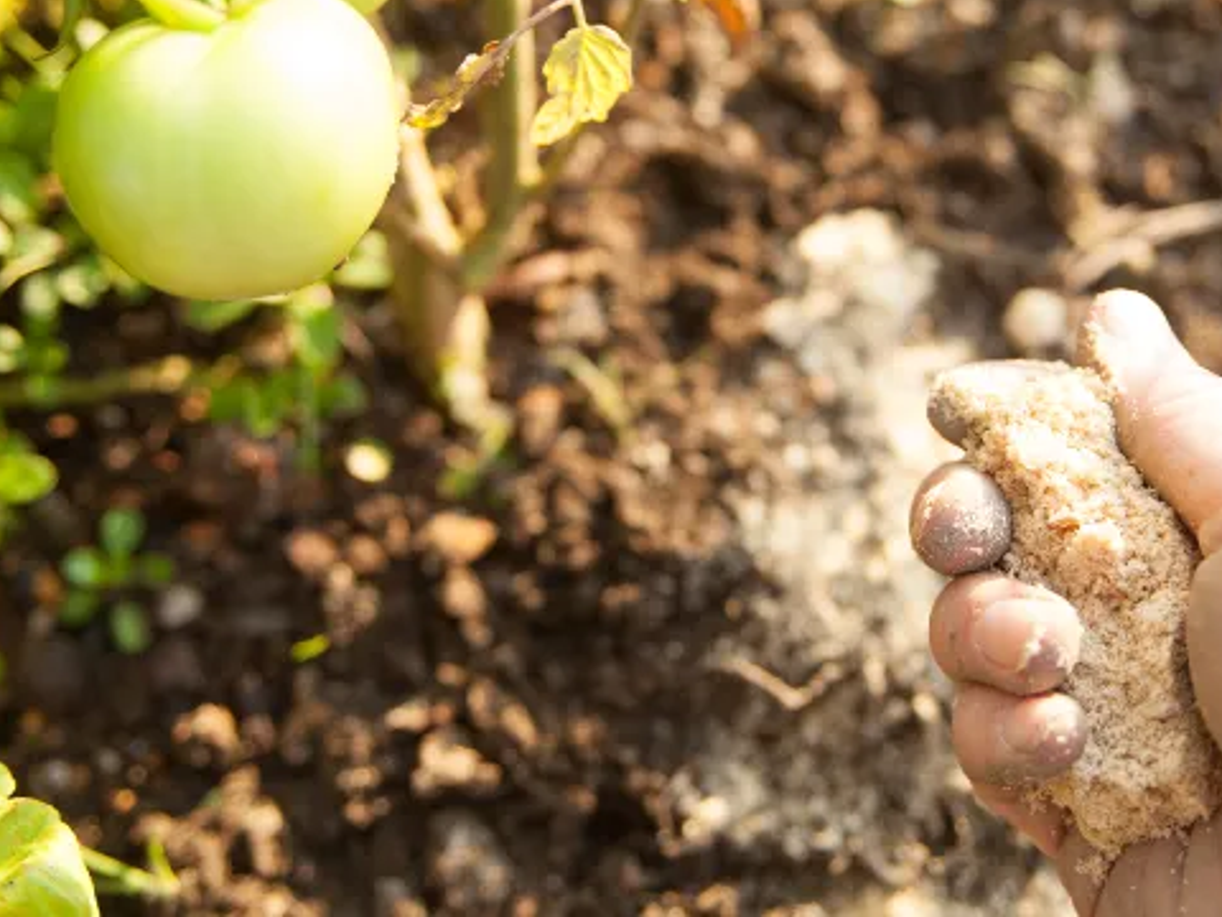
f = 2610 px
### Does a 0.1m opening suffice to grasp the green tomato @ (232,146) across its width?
Yes

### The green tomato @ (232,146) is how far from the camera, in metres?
0.511m

